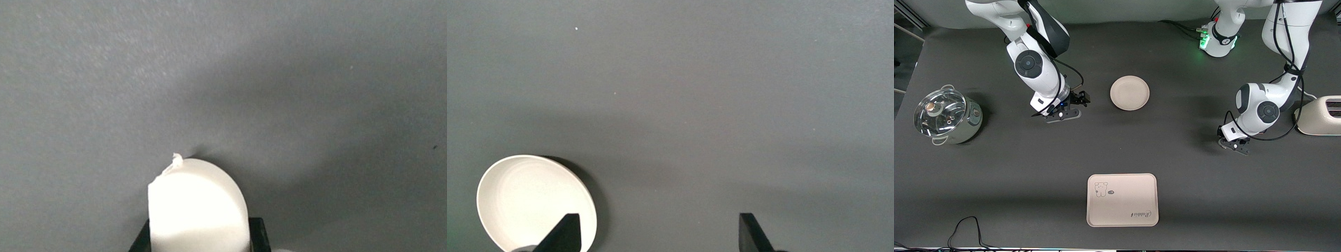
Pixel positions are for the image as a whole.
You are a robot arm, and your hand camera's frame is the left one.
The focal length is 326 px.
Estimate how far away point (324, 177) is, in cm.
16.5
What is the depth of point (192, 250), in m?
0.135
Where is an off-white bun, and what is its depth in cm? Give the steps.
Pixel: (197, 233)
Opposite edges: (150, 237), (249, 229)
Apparent span = sqrt((249 - 150)^2 + (237 - 229)^2) = 99 px
Real span ≈ 4.2 cm
Depth = focal length * real span / apparent span = 326 * 4.2 / 99 = 13.8 cm
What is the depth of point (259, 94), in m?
0.158
